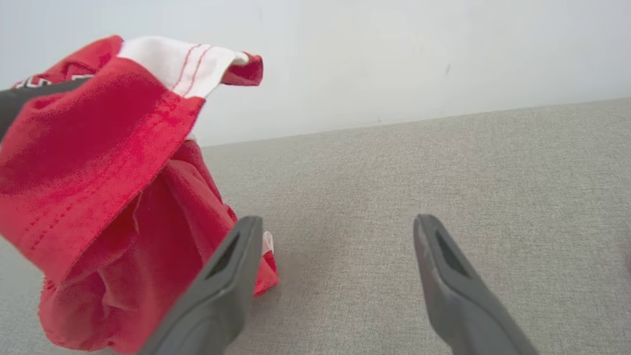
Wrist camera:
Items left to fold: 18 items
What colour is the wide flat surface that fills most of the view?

The surface is grey.

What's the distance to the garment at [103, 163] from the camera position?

~13.9 cm.

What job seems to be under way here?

It looks like a piece of cloth, probably clothing, is being handled or folded.

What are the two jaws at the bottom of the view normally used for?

They are normally used for gripping and picking things up.

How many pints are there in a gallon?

8 pints

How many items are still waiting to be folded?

There are 18 items left to fold.

